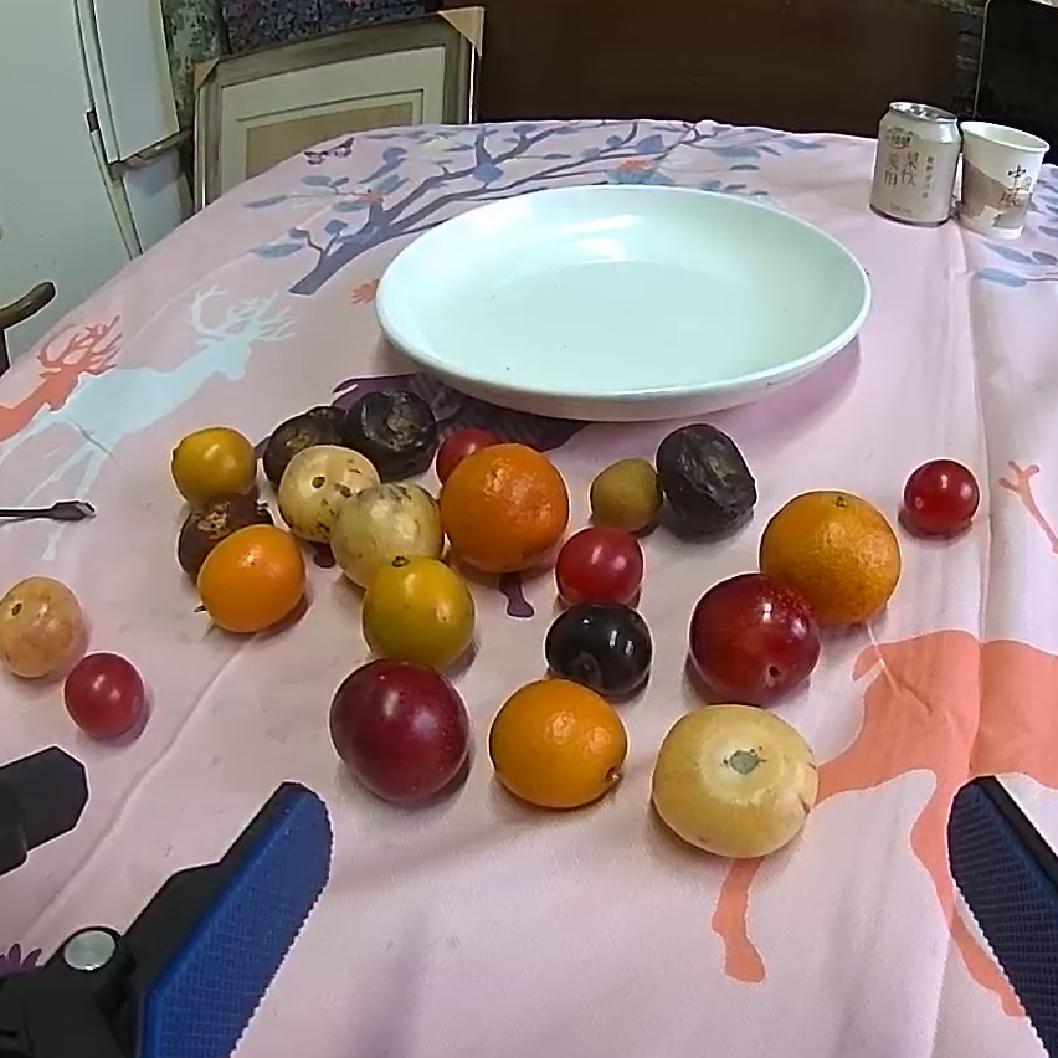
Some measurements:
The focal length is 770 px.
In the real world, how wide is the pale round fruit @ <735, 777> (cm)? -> 4.2 cm
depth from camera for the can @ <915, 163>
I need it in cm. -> 49.0 cm
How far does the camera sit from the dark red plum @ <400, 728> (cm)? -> 19.5 cm
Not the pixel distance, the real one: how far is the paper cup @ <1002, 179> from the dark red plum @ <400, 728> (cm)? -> 56.0 cm
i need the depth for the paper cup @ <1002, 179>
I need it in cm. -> 48.2 cm
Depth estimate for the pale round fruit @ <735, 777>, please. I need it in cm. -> 18.8 cm
